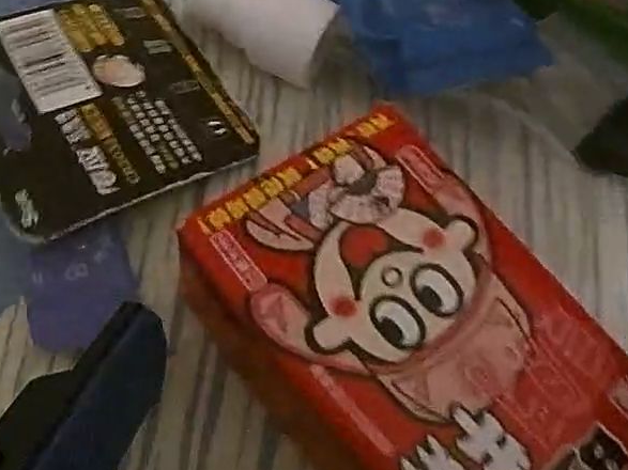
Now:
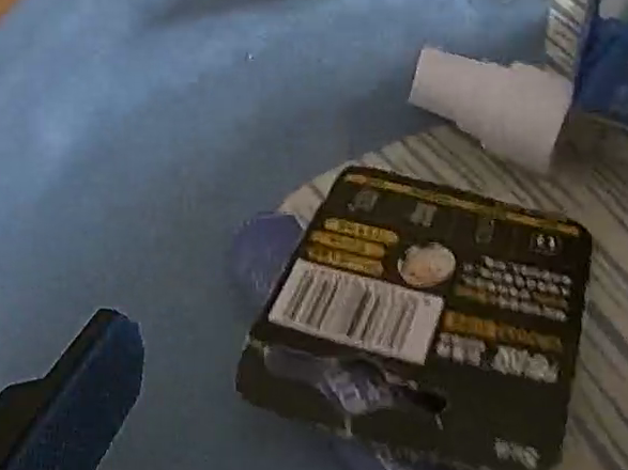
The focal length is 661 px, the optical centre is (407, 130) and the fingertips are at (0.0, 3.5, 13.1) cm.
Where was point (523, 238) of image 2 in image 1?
[205, 112]
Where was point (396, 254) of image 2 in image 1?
[107, 51]
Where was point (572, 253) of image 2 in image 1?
[227, 148]
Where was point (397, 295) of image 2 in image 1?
[77, 70]
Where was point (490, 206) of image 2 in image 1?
[208, 78]
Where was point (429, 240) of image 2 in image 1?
[139, 61]
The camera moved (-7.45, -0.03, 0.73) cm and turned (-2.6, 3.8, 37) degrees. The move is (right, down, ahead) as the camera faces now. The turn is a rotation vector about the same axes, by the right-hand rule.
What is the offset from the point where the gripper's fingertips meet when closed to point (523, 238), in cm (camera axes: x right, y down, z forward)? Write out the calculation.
Match in image 1: (205, 112)
Lens distortion: small
With the camera's turn undone = (205, 112) rotated by (2.6, -3.8, -37) degrees = (181, 225)
Shift in x = 181 - 523 = -342 px
Pixels from centre = 181 - 407 = -226 px
Depth = (focal length * move right - pixels from centre * move ahead) / shift = (661 * (-7.45) - (-226) * 0.73) / (-342) = (-4924.45 - (-164.98)) / (-342) = -4759.47 / (-342) = 13.9 cm
Right of the camera = (x - centre x) * depth / focal length = (523 - 407) * 13.9 / 661 = 2.4 cm
Down from the camera = (y - centre y) * depth / focal length = (238 - 130) * 13.9 / 661 = 2.3 cm
From the fingertips = (right, down, depth) - fingertips = (2.4, 2.3, 13.9) - (0.0, 3.5, 13.1) = (2.4, -1.2, 0.8) cm
Would the fingertips close on that exact spot? maybe
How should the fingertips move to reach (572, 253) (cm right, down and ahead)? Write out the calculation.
Match in image 1: (227, 148)
Lens distortion: small
With the camera's turn undone = (227, 148) rotated by (2.6, -3.8, -37) degrees = (222, 240)
Shift in x = 222 - 572 = -350 px
Pixels from centre = 222 - 407 = -185 px
Depth = (focal length * move right - pixels from centre * move ahead) / shift = (661 * (-7.45) - (-185) * 0.73) / (-350) = (-4924.45 - (-135.05)) / (-350) = -4789.4 / (-350) = 13.7 cm
Right of the camera: about 3.6 cm
Down from the camera: about 2.6 cm
From the fingertips = (right, down, depth) - fingertips = (3.6, 2.6, 13.7) - (0.0, 3.5, 13.1) = (3.6, -0.9, 0.6) cm
Would the fingertips close on that exact spot? maybe
